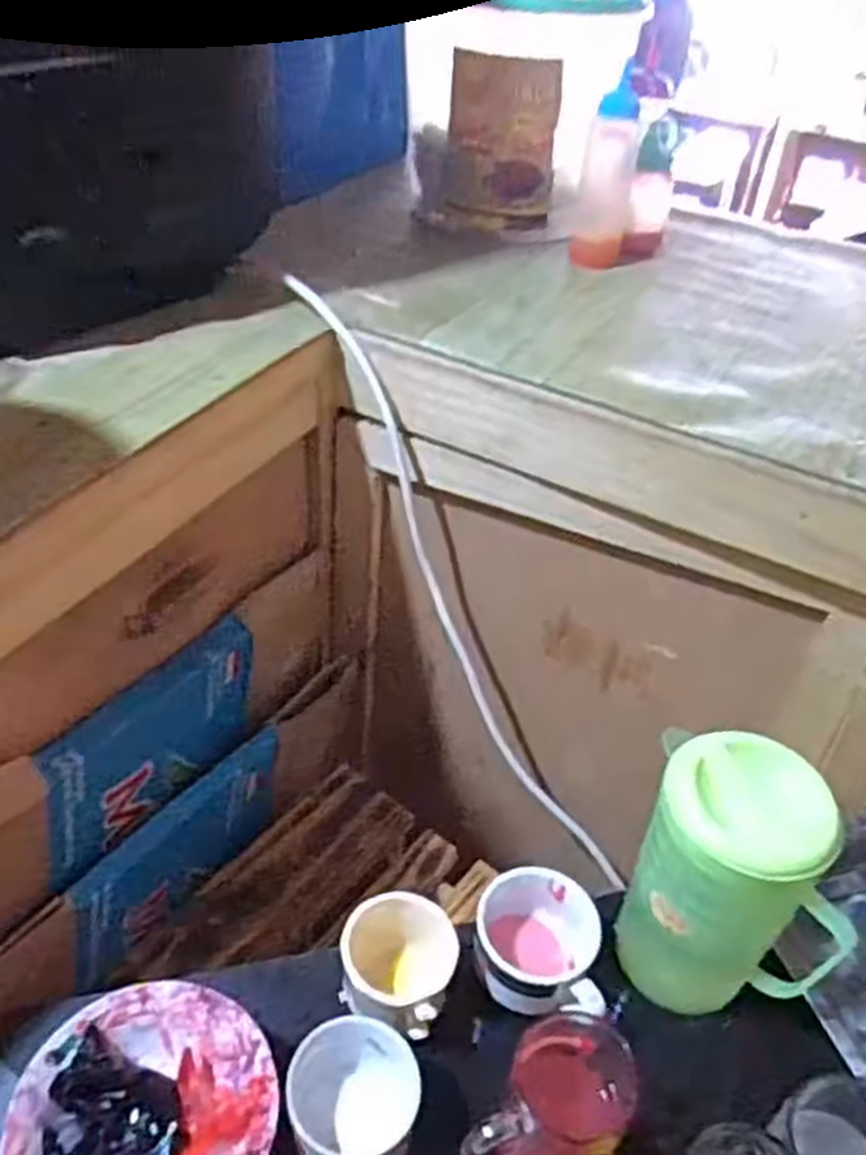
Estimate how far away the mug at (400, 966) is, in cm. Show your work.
Opposite edges: (408, 891), (409, 1040)
Real size ≈ 10.6 cm
Size in the image = √((409 - 408)² + (1040 - 891)²) = 149 px
Focal length ≈ 920 px
Distance = focal length · real size / size in the image = 920 · 10.6 / 149 = 65.4 cm
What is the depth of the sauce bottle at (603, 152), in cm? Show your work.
Opposite edges: (628, 62), (592, 269)
Real size ≈ 22.3 cm
Size in the image = √((628 - 592)² + (269 - 62)²) = 210 px
Distance = focal length · real size / size in the image = 920 · 22.3 / 210 = 97.7 cm
